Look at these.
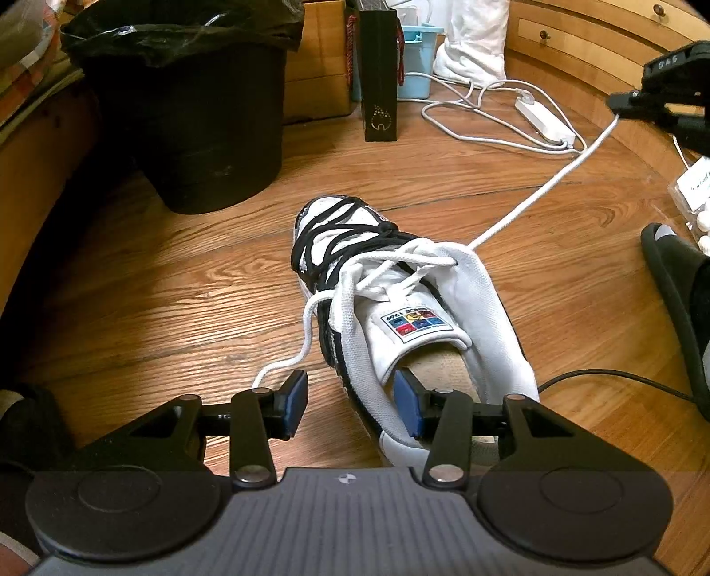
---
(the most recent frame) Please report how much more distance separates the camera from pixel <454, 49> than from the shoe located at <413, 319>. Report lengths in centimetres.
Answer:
about 50.4 centimetres
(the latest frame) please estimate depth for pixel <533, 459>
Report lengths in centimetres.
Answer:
about 5.8 centimetres
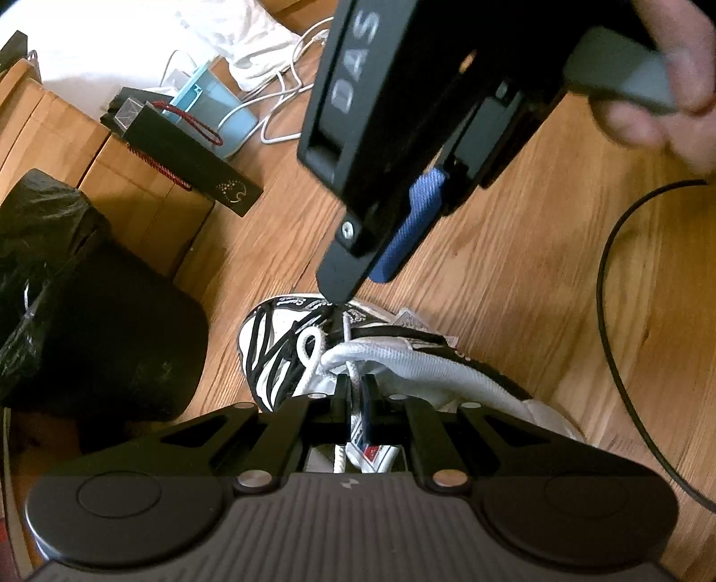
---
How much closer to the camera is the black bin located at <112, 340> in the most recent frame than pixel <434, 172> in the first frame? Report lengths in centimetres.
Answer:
15.1 centimetres
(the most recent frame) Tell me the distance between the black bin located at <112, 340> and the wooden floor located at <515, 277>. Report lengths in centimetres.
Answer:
about 36.7 centimetres
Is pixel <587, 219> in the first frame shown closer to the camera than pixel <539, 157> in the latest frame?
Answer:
no
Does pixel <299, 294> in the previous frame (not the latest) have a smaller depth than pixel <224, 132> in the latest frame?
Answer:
yes
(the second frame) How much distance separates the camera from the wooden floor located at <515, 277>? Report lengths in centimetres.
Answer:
about 21.8 centimetres
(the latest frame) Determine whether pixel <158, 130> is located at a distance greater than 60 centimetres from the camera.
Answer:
no
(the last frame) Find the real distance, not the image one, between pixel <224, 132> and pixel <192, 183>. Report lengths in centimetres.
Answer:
about 23.5 centimetres
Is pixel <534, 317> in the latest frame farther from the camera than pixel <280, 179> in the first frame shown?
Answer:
no
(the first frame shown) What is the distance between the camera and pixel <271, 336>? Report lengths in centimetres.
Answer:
about 26.8 centimetres
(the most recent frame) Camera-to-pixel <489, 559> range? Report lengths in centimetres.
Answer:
about 3.4 centimetres
